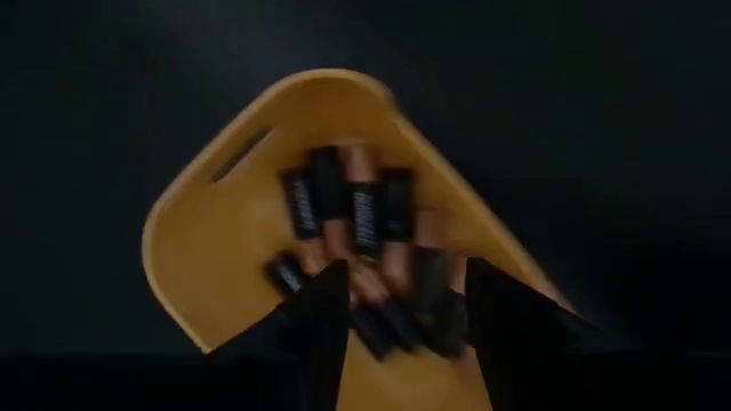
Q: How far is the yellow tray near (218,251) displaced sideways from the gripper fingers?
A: Left: 72 mm.
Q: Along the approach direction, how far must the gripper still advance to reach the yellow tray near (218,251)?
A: 39 mm.
